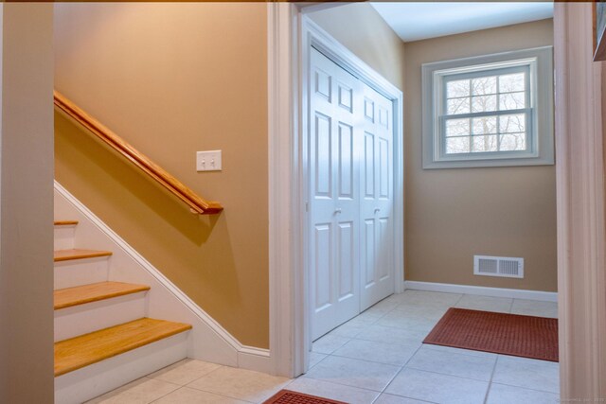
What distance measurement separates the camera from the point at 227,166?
2.23m

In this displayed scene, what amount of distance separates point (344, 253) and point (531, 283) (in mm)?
1922

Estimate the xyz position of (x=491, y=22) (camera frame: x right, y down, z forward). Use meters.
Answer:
(1.69, -1.61, 3.82)

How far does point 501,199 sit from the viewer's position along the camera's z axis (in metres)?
3.87

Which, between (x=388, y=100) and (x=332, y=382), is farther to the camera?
(x=388, y=100)

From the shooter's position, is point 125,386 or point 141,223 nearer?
point 125,386

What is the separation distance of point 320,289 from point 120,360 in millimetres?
1228

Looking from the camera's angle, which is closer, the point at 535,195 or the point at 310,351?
the point at 310,351

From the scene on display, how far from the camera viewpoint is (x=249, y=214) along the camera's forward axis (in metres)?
2.16

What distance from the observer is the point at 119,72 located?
2.56 meters

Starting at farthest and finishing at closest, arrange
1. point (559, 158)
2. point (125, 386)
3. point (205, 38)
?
point (205, 38) → point (125, 386) → point (559, 158)

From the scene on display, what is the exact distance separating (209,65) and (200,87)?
13 centimetres

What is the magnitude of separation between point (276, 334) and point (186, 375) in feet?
1.58

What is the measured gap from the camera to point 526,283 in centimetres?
380

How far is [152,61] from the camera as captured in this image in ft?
8.05

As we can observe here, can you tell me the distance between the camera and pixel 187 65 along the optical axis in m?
2.35

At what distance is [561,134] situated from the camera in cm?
146

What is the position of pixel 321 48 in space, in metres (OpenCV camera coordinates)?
(0.12, -0.96, 2.68)

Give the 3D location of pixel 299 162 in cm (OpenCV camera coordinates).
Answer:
(-2, -19, 209)

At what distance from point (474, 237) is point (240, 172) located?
2671 mm

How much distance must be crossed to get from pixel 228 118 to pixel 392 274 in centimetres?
249

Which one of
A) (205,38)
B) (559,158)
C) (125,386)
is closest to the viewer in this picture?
(559,158)

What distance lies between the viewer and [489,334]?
278 centimetres
